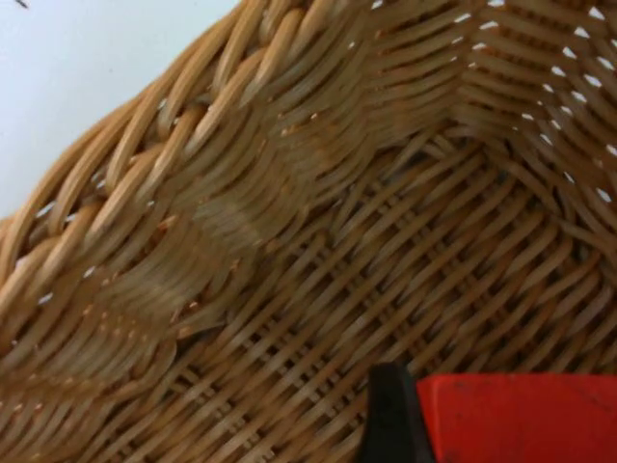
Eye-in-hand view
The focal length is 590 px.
Compare the depth of the spot at (431, 57) and the spot at (117, 23); which is closer to the camera?
Answer: the spot at (431, 57)
What's the range from the camera to the spot at (540, 445) (metres)?
Answer: approximately 0.105 m
is the spot at (522, 140) closer than 0.07 m to the camera
Answer: no
What's the additional depth of the spot at (469, 57) compared with the spot at (77, 193) (metres)?
Answer: approximately 0.034 m
Work out how far the spot at (540, 445) is from the spot at (431, 57). I need it in metres.
Answer: approximately 0.083 m
